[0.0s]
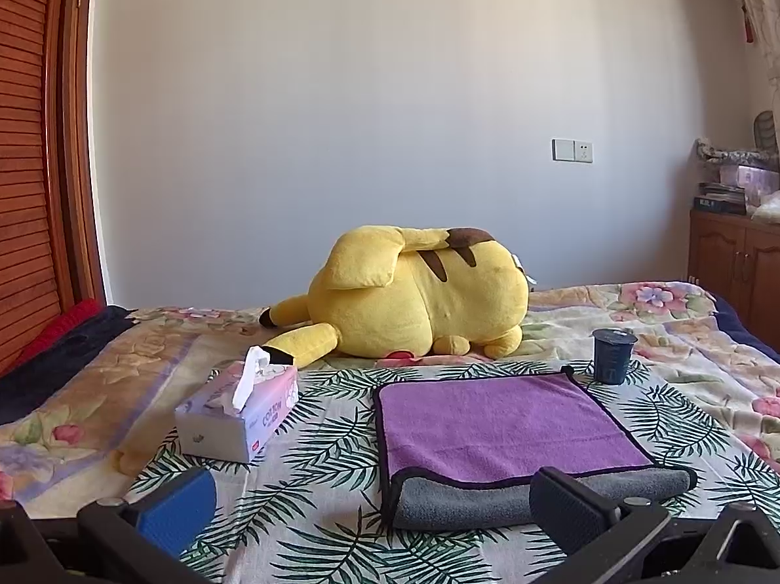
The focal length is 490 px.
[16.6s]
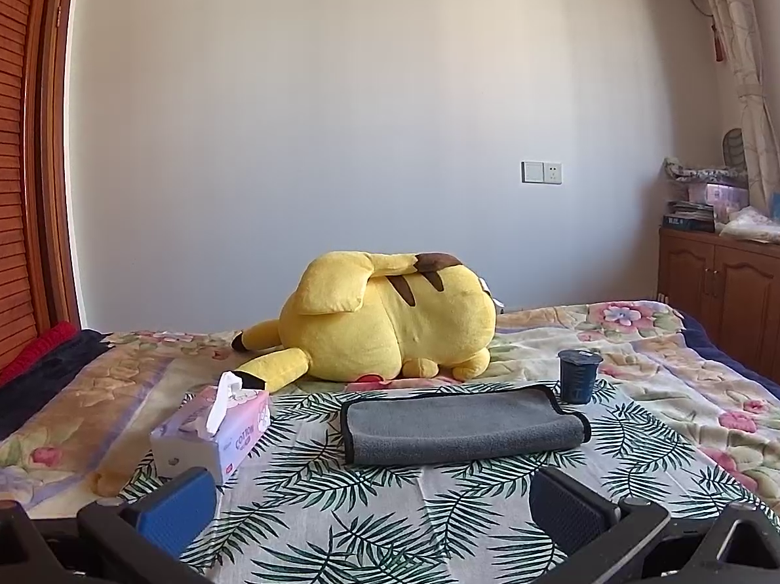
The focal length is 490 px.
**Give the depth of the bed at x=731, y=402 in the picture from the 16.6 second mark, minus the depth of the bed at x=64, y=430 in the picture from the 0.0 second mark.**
14.9 cm

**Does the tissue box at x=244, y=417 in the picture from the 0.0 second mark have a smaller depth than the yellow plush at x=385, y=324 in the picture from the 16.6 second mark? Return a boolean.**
true

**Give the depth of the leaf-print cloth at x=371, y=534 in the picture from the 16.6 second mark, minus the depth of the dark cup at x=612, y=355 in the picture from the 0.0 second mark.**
-21.3 cm

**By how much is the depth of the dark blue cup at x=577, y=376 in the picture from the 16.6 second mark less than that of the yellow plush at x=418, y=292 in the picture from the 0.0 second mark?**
14.9 cm

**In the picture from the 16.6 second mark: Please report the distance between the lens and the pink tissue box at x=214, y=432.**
47.6 cm

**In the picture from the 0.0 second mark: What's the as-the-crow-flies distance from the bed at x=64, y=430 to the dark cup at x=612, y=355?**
74.3 cm

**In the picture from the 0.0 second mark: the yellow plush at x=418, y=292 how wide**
21.1 cm

